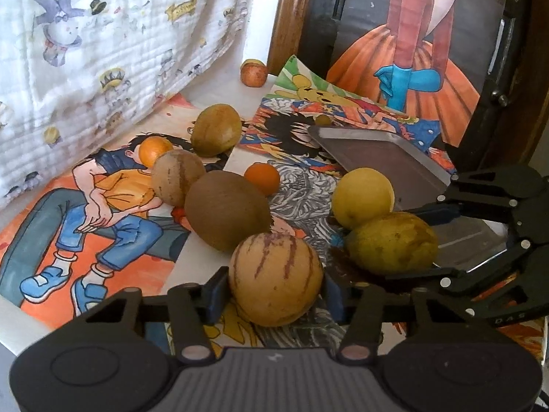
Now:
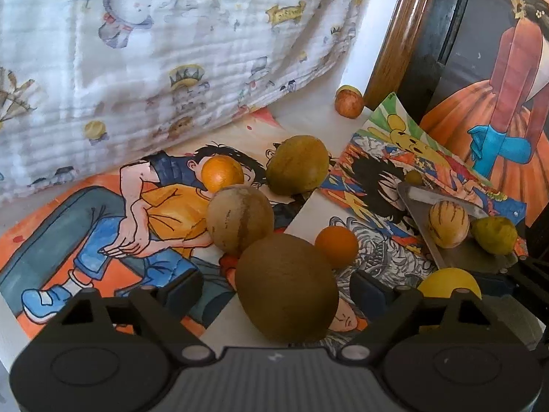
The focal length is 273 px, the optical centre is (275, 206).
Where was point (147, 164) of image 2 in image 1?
[93, 161]
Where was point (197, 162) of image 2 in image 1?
[132, 150]
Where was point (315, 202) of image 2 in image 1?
[237, 154]
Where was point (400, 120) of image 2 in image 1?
[304, 78]
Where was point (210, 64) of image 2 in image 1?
[128, 65]
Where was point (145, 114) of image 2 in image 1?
[87, 115]
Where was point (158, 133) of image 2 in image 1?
[98, 130]
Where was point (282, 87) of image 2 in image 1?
[189, 72]
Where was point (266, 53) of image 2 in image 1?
[171, 46]
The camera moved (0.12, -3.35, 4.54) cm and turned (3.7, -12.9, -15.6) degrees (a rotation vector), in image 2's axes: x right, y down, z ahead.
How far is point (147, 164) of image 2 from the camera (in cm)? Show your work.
Match in image 1: (93, 161)
Lens distortion: too large to triangulate
Depth by eye: about 21.9 cm
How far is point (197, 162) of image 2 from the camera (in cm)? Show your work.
Match in image 1: (132, 150)
Lens distortion: too large to triangulate
Depth by eye: about 25.7 cm
